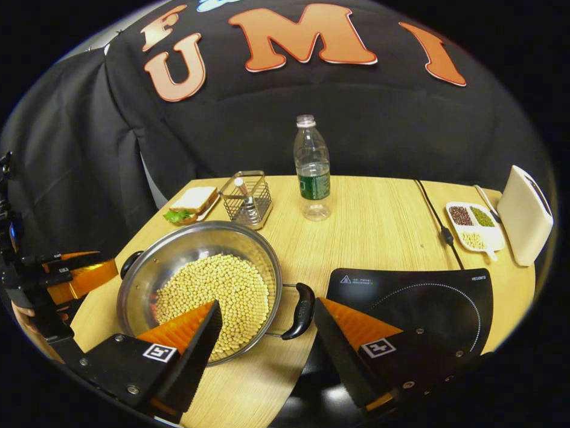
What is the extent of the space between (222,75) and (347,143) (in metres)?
0.409

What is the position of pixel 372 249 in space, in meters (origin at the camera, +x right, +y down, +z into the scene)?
(0.153, 0.069, 0.307)

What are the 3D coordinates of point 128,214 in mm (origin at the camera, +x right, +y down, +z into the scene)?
(-776, -4, 736)

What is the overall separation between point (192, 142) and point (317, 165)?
0.456 m

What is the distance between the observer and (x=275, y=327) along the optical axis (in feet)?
0.729

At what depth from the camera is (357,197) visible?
43.7 cm

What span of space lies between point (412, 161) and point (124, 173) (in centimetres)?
102.1

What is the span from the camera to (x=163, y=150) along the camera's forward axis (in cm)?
54.4

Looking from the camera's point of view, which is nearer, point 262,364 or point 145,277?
point 262,364

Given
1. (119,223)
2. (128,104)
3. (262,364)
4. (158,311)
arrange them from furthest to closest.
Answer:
(119,223), (128,104), (158,311), (262,364)

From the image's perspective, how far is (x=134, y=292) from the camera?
218 mm

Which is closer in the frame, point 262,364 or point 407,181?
point 262,364

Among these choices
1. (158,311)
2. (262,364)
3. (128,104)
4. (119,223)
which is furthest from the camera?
(119,223)

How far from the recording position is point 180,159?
0.592 meters

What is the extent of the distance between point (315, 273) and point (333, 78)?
0.498 meters

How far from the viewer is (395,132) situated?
1.327 ft

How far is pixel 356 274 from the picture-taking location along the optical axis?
24.4 cm

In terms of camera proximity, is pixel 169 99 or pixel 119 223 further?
pixel 119 223

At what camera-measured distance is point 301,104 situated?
457 mm

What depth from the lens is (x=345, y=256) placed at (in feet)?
1.011

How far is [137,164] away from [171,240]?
1.746ft

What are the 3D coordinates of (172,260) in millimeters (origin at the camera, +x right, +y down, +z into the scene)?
(-201, 95, 296)

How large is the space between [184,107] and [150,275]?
0.532 metres
